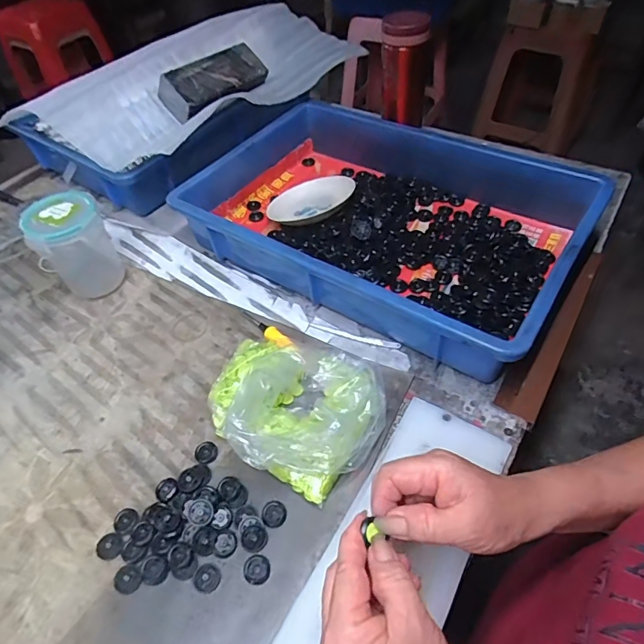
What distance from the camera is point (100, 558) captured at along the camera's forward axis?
366 millimetres

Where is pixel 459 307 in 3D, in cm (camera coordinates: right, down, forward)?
(14.2, -1.5, 47.9)

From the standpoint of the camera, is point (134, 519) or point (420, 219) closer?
point (134, 519)

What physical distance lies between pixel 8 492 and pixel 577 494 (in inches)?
17.91

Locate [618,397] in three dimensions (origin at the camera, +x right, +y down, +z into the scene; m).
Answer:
(0.682, 0.172, 1.062)

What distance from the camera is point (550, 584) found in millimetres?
345

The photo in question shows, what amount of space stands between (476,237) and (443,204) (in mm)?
81

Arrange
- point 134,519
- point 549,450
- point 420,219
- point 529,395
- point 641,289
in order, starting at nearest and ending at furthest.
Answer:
point 134,519
point 529,395
point 420,219
point 549,450
point 641,289

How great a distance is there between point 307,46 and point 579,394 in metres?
0.949

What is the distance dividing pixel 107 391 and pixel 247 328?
0.155 meters

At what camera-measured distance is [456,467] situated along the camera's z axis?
0.290 metres

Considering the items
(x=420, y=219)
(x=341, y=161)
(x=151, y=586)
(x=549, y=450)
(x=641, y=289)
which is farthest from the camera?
(x=641, y=289)

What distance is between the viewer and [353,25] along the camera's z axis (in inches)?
56.31

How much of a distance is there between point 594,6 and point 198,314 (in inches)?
50.06

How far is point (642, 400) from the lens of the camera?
1051 mm

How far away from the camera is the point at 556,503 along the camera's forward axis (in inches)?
11.71

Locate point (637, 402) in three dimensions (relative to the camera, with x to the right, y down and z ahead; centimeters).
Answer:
(71.5, 18.2, 104.7)

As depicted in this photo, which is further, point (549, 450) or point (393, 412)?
point (549, 450)

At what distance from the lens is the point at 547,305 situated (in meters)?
0.402

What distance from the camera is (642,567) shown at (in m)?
0.237

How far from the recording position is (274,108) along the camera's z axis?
2.142ft

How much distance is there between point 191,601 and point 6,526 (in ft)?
0.577

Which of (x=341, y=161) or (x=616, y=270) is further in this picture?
(x=616, y=270)
